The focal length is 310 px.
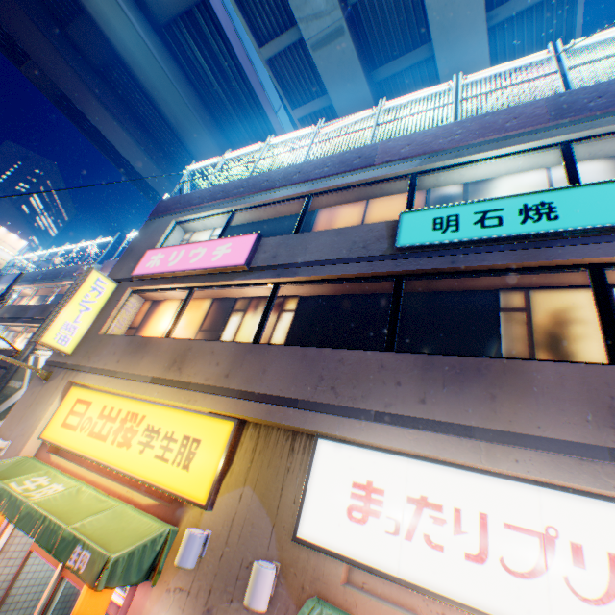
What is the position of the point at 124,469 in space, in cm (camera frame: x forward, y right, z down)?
(589, -351, 310)

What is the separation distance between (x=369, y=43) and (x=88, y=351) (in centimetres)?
1895

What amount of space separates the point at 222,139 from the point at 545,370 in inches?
1024

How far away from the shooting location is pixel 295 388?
5176 millimetres

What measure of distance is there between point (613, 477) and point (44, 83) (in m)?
36.9

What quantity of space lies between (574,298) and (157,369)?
26.1 feet

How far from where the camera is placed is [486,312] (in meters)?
5.22

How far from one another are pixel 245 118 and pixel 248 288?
20.3 meters

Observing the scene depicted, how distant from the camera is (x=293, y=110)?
19922mm

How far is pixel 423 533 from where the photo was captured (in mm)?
3562

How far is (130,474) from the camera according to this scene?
5773 mm

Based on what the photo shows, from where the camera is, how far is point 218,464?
5129 mm

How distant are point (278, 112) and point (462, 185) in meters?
20.5

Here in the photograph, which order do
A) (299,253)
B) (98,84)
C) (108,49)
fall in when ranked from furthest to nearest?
(98,84), (108,49), (299,253)

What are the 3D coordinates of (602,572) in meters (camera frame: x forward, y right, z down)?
(2.88, 2.76, 2.48)

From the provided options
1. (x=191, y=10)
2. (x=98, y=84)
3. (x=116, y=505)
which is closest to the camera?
(x=116, y=505)

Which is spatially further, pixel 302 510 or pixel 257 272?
pixel 257 272

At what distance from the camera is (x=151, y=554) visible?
14.9ft

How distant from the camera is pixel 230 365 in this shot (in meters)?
6.07

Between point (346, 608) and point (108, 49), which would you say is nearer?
point (346, 608)

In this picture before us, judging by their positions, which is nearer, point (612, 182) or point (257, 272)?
point (612, 182)

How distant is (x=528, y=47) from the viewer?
14.7m

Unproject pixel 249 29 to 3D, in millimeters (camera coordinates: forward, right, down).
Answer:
(16719, -3161, -15125)
